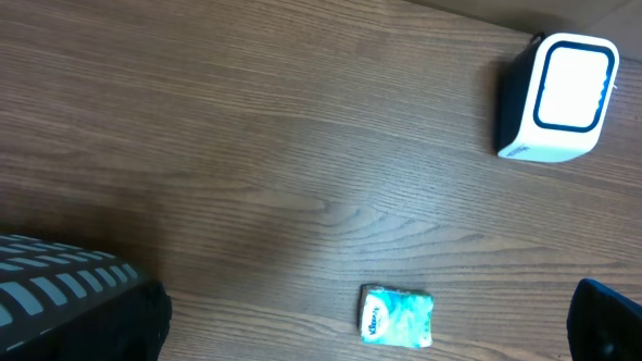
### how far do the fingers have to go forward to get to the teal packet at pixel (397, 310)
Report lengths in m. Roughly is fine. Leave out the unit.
0.20

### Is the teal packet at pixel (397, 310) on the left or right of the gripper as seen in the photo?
right

